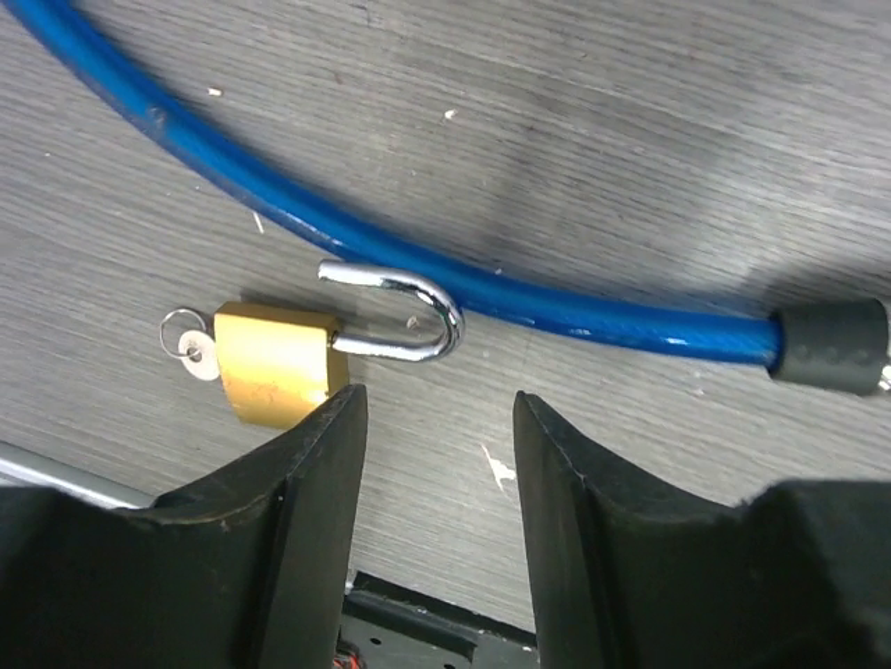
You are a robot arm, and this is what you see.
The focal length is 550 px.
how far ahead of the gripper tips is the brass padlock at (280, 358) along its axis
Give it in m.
About 0.022 metres.

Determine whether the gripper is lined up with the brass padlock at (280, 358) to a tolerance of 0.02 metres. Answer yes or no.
No.

